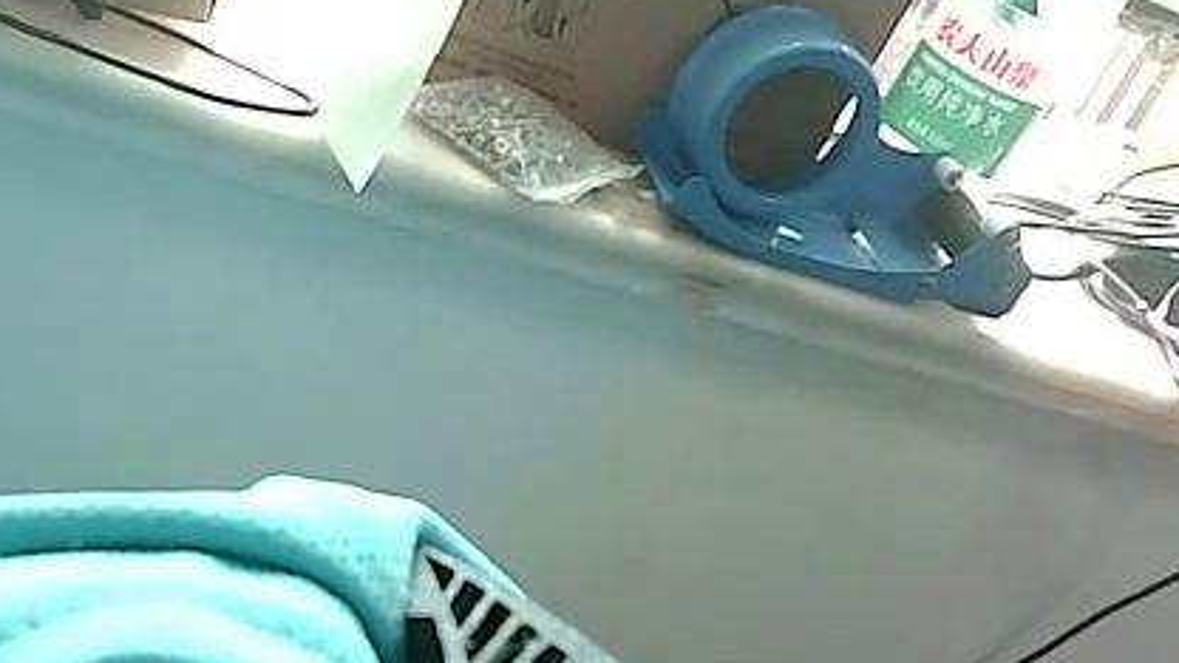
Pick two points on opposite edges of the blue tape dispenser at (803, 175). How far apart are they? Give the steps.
Physical size ≈ 13.2 cm
Edge pixels: (692, 51), (913, 299)
Size in the image = √((913 − 692)² + (299 − 51)²) = 332 px
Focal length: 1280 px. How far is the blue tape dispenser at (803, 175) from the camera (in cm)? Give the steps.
Distance from the camera = focal length × physical size ÷ size in the image = 1280 × 13.2 ÷ 332 = 50.9 cm
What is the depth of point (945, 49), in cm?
54.2
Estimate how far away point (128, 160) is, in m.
0.464
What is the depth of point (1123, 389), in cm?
53.3
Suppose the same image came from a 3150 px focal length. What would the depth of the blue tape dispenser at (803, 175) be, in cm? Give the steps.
Distance from the camera = focal length × physical size ÷ size in the image = 3150 × 13.2 ÷ 332 = 125.2 cm
